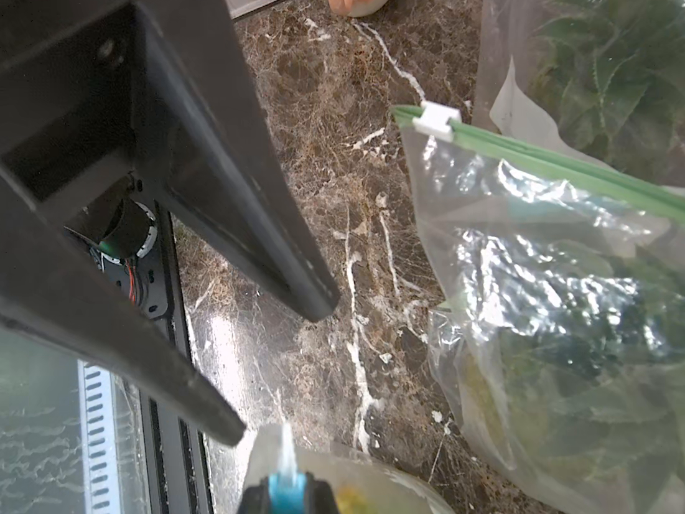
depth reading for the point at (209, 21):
9.1 centimeters
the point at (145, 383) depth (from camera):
7.8 centimeters
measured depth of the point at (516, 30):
26.7 centimeters
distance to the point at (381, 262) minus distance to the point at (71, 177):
31.9 centimeters
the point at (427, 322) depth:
40.4 centimeters
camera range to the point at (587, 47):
22.9 centimeters
